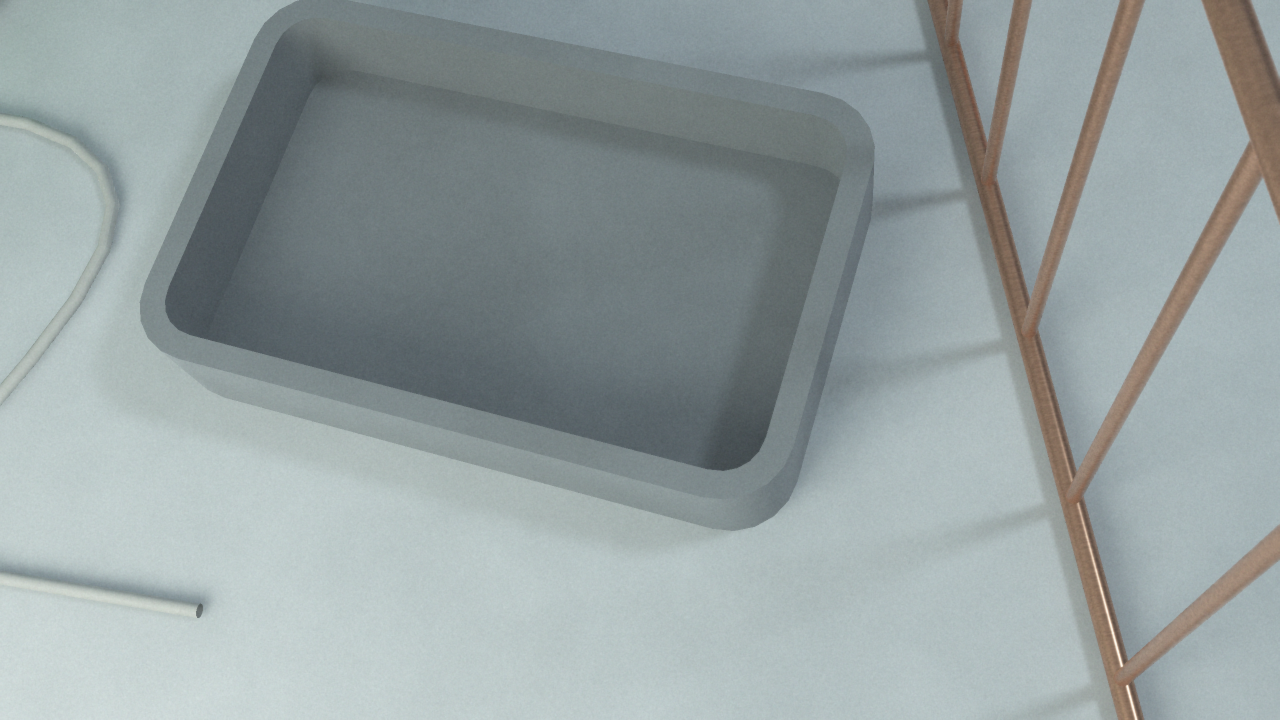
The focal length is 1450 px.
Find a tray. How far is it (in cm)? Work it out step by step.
Location: (522, 256)
Endpoints: (201, 158), (839, 330)
Span in the image = sqrt((839 - 201)^2 + (330 - 158)^2) = 661 px
Physical span: about 18.3 cm
Depth = focal length * physical span / span in the image = 1450 * 18.3 / 661 = 40.1 cm
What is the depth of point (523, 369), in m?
0.40
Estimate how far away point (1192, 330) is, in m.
0.38
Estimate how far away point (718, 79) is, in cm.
39.1
